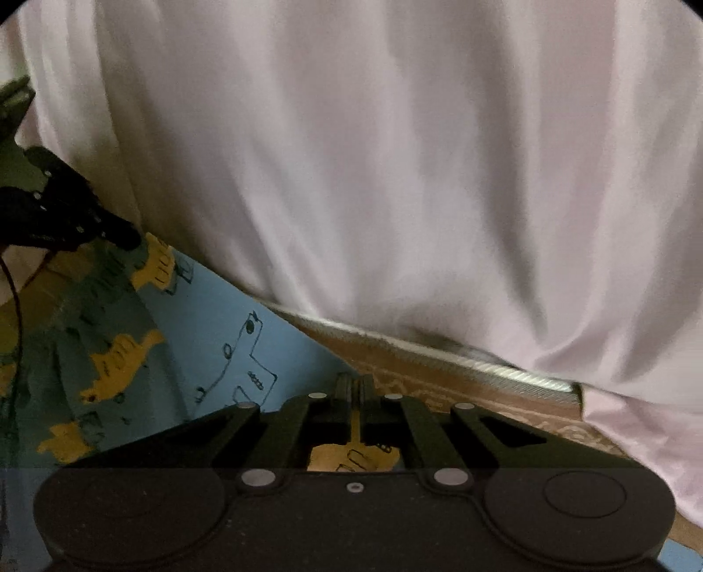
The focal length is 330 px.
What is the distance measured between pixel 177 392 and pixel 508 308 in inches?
8.75

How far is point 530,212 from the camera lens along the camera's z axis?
14.5 centimetres

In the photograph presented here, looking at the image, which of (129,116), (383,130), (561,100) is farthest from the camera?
(129,116)

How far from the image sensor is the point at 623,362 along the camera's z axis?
0.158 metres

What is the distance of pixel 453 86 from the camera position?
0.386 feet

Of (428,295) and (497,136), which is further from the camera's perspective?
(428,295)

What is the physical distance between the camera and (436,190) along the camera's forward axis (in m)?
0.158

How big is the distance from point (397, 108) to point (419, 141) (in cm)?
1.9

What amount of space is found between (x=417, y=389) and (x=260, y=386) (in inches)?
3.83

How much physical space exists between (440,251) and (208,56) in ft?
0.573

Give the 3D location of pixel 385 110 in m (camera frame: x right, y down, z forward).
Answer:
(0.014, -0.091, 0.135)

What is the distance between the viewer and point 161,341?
0.215 m

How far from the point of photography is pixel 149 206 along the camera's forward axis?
22.3cm

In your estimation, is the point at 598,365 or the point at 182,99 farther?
the point at 598,365

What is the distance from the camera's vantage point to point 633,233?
121 millimetres

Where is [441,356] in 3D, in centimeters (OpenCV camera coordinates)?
(5.9, 3.6, 22.0)

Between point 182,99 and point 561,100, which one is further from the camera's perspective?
point 182,99

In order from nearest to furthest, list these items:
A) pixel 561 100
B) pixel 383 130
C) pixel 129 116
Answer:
1. pixel 561 100
2. pixel 383 130
3. pixel 129 116

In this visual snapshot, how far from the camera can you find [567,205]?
0.133m

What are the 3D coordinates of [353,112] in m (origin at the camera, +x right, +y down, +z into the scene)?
(-0.001, -0.092, 0.140)

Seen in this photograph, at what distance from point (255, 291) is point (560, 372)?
9.37 inches

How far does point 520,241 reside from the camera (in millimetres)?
159

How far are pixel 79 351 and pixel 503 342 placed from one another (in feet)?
1.072
